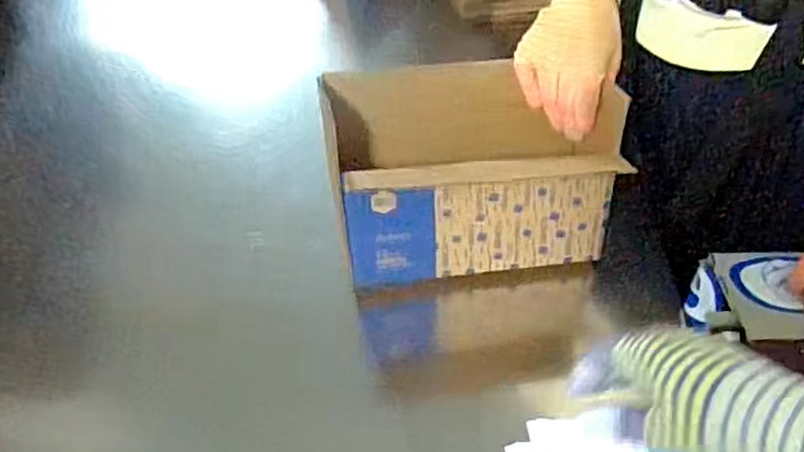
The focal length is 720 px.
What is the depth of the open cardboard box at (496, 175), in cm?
67.7
